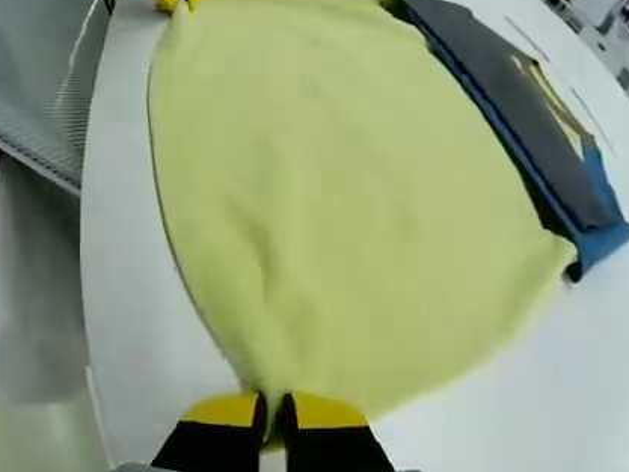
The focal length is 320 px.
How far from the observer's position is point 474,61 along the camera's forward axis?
23.9 cm

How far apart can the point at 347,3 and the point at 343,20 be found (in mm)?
39

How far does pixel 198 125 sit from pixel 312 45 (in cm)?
11.3

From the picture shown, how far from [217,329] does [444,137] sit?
175 mm

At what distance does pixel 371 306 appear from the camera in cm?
13.6

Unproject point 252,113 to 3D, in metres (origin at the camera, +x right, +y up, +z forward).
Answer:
(-0.033, 0.070, 0.170)

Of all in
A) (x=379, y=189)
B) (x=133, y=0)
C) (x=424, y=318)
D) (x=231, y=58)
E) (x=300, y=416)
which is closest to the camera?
(x=300, y=416)

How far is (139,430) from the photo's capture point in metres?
0.10

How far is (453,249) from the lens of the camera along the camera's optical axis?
15.6 cm

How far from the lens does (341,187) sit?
159 millimetres

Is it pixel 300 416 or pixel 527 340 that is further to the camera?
pixel 527 340

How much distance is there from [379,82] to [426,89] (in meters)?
0.04

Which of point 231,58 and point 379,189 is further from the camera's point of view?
point 231,58

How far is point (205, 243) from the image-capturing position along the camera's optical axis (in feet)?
0.44

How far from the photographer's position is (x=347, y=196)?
0.16m

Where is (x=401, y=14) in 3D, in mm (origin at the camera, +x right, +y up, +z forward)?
(98, 224, 261)

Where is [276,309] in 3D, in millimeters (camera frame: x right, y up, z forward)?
(-15, -31, 129)

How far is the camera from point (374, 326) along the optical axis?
13.3 centimetres

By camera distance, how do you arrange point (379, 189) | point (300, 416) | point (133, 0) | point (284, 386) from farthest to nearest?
point (133, 0)
point (379, 189)
point (284, 386)
point (300, 416)

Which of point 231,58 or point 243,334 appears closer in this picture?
point 243,334

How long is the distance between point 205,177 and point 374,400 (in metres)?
0.13

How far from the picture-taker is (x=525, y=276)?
15.8cm

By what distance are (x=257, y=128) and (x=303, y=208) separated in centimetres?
5.5
